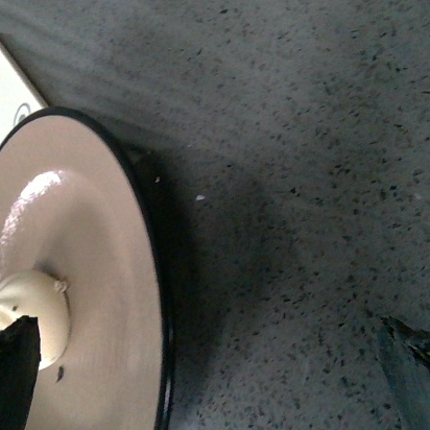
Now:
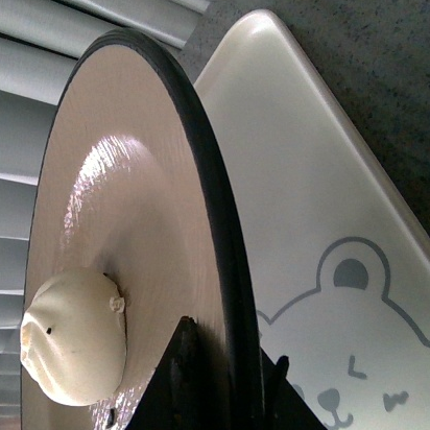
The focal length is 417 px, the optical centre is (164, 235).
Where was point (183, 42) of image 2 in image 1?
out of view
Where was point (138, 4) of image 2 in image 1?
out of view
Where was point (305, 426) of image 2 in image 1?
on the gripper
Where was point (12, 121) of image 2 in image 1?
out of view
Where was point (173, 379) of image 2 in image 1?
on the gripper
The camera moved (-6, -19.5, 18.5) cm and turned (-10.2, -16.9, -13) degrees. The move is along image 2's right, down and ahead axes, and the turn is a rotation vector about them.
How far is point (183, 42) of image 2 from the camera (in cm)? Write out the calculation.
In image 1: out of view, so can't triangulate
Depth ≈ 32.6 cm
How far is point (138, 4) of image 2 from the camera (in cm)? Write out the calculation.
In image 1: out of view, so can't triangulate
Depth ≈ 29.7 cm
